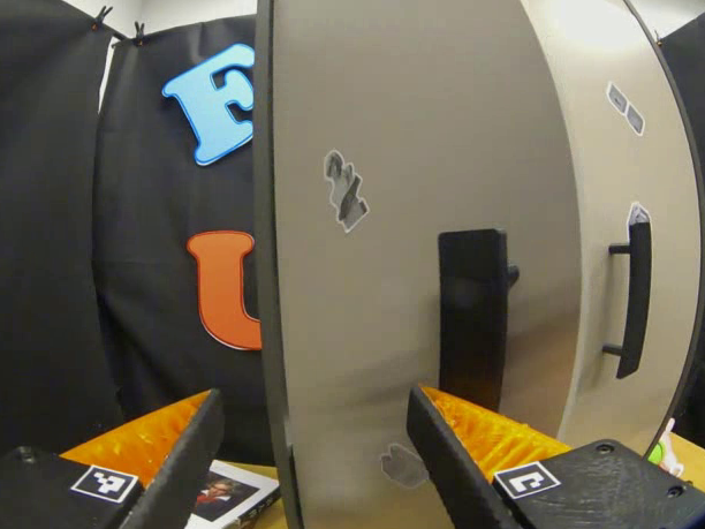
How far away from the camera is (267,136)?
31.2cm

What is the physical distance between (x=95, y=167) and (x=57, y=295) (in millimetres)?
411

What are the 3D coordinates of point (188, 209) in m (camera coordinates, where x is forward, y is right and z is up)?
(0.846, -0.410, 0.153)

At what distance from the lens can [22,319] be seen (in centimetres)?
53.4

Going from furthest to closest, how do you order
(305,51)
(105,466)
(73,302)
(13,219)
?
(73,302) > (13,219) > (305,51) > (105,466)

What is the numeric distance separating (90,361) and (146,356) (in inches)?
6.43

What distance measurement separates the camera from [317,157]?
0.27 m

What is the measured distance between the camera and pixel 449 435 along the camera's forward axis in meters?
0.11

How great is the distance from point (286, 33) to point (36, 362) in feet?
2.77

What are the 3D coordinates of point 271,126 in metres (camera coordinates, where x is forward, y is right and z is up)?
(0.314, -0.074, 0.146)

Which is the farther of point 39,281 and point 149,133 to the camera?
point 149,133

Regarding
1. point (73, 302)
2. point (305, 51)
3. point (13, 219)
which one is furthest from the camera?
point (73, 302)

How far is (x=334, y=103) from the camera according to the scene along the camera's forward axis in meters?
0.25

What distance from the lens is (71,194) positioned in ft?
2.23

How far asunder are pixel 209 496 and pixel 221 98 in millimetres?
1028

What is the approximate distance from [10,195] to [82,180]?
22.3cm

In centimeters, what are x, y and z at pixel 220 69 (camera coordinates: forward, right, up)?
(80.5, -34.5, 58.4)

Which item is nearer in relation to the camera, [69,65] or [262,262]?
[262,262]

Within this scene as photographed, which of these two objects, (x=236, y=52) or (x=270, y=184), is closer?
(x=270, y=184)

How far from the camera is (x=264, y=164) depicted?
0.32 meters

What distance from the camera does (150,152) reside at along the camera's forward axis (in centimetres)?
81.4

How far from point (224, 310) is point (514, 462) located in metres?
0.85

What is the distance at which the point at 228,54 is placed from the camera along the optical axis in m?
0.80
